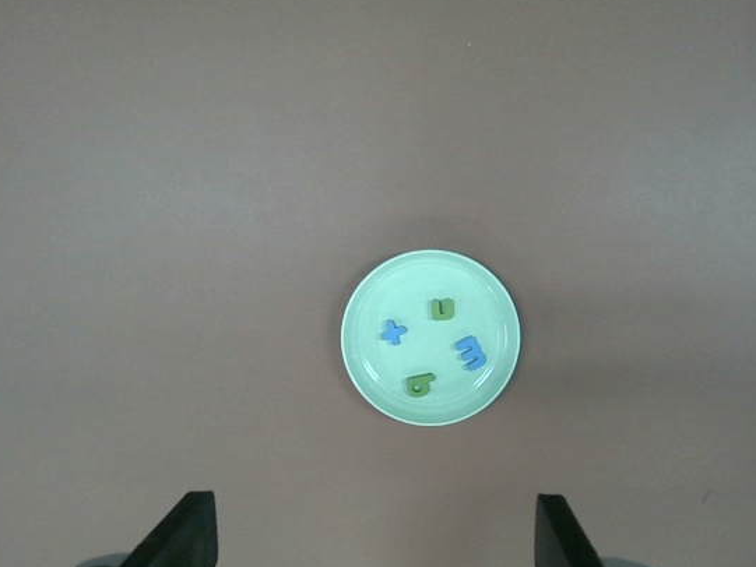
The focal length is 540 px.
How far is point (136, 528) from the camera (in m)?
0.66
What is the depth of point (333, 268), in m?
0.62
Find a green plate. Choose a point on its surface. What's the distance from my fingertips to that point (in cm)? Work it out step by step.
Where the fingertips would meet: pixel (375, 524), depth: about 16.4 cm
Green plate: pixel (431, 327), depth: about 62.3 cm
Forward = object depth - fingertip depth = 62.3 - 16.4 = 45.9 cm
Right of the fingertips: about 3.5 cm
Down from the fingertips: about -5.4 cm
Straight-line distance = sqrt(forward^2 + right^2 + down^2) = sqrt(45.9^2 + 3.5^2 + (-5.4)^2) = 46.3 cm
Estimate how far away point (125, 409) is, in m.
0.64
